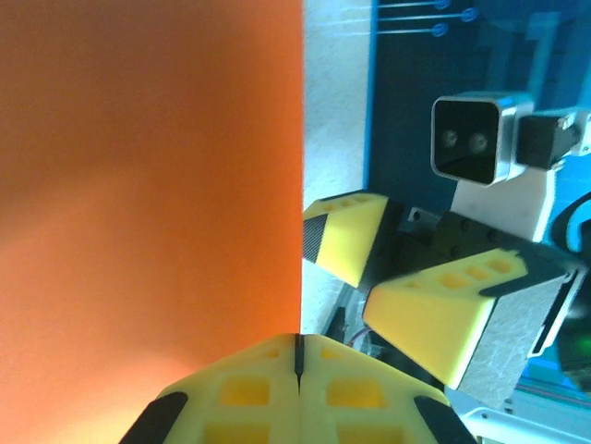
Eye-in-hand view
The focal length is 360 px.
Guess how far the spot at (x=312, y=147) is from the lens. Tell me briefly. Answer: About 33.7 centimeters from the camera.
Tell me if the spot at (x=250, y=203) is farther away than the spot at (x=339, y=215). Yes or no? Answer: no
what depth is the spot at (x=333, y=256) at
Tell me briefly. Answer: Looks like 19.9 centimeters.
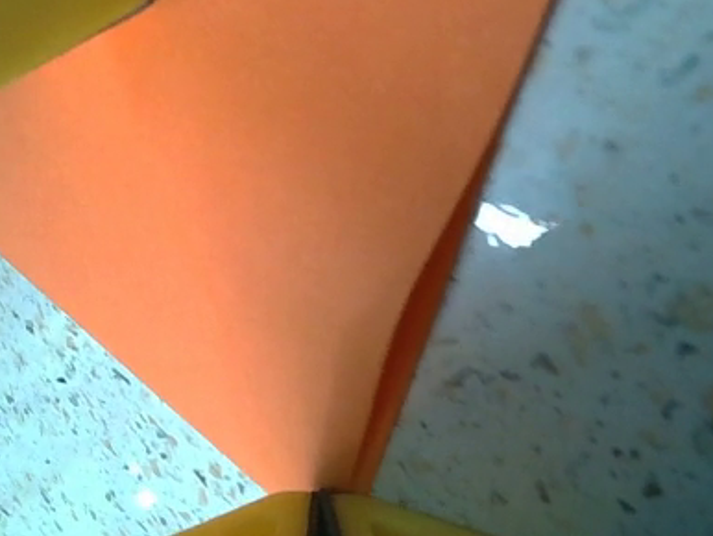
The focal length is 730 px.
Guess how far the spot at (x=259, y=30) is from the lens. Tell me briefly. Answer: About 7.1 centimeters from the camera.
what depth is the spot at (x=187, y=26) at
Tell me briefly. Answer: Looks like 7.7 centimeters.
